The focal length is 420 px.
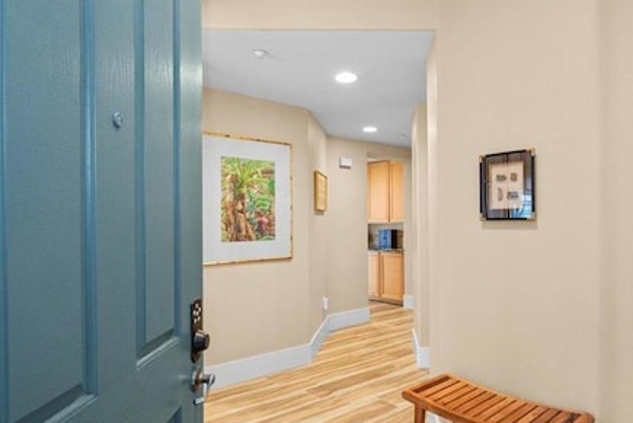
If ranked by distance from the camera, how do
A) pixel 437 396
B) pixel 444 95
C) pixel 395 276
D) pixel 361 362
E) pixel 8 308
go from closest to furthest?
1. pixel 8 308
2. pixel 437 396
3. pixel 444 95
4. pixel 361 362
5. pixel 395 276

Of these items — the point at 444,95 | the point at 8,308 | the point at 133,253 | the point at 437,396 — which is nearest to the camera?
the point at 8,308

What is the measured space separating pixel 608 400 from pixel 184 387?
1.52 meters

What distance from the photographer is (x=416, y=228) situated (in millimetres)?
3720

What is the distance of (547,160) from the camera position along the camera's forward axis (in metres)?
1.72

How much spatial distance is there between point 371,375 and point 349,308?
1.63 meters

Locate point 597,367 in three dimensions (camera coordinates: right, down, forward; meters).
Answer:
(1.12, 0.62, 1.55)

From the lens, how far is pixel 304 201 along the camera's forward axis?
13.3 ft

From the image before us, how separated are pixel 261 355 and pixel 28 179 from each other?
331cm

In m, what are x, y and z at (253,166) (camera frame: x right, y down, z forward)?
(-0.51, -0.38, 3.65)

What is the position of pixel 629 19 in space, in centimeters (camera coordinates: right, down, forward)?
(110, -68, 137)

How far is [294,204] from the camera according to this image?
3971 millimetres

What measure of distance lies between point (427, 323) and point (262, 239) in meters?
1.62

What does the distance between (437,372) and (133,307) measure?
1941 mm

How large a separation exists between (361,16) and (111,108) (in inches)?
73.2

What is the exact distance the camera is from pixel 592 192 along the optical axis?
5.14 ft

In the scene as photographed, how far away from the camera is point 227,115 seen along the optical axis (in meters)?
3.50

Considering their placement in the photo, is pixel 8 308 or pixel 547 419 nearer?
pixel 8 308

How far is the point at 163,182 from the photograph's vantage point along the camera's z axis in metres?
0.95

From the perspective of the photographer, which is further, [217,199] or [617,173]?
[217,199]

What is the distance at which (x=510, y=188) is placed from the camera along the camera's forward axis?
184 cm

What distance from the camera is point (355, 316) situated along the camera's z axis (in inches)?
204
